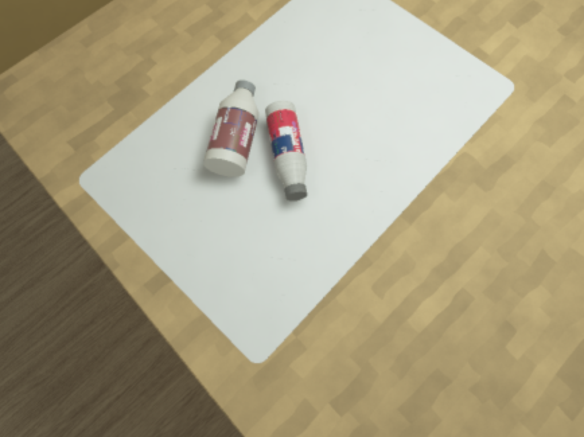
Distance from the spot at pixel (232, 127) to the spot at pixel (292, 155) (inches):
3.6
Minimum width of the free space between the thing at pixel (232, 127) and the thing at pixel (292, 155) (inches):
0.4
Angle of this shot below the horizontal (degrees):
70
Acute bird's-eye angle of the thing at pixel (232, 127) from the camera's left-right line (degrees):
79
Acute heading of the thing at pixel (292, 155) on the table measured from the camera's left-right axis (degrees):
80
